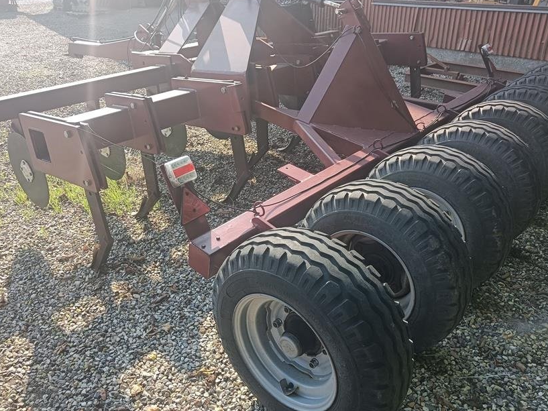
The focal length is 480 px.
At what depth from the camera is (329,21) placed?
11075mm

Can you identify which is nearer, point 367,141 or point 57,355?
point 57,355

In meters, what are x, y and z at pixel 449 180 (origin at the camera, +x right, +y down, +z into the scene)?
(0.95, -0.14, 2.62)

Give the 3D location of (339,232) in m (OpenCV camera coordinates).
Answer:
(0.33, 0.13, 2.41)

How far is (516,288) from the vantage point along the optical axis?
3210 millimetres

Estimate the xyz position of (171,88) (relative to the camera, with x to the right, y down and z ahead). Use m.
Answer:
(-1.02, -1.16, 4.72)

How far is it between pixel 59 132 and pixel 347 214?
1937 mm

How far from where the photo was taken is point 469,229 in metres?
2.63

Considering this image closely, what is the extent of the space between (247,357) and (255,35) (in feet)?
9.91

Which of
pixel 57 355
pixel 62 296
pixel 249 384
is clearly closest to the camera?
pixel 249 384

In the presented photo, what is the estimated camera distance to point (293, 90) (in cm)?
482

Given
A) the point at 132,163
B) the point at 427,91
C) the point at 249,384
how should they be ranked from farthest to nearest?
the point at 427,91 > the point at 132,163 > the point at 249,384

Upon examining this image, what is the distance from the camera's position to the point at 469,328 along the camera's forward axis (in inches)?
113

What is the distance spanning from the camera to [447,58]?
900cm

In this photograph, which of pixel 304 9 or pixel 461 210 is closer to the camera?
pixel 461 210

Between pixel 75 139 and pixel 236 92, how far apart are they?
4.43 ft

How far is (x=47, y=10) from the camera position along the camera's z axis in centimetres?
1963

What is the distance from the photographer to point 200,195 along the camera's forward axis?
462cm

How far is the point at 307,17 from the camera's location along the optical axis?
1086 centimetres

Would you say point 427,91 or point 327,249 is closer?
point 327,249

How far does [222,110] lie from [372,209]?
203 cm

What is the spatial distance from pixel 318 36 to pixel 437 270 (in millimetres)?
3860

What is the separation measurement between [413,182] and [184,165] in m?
1.28
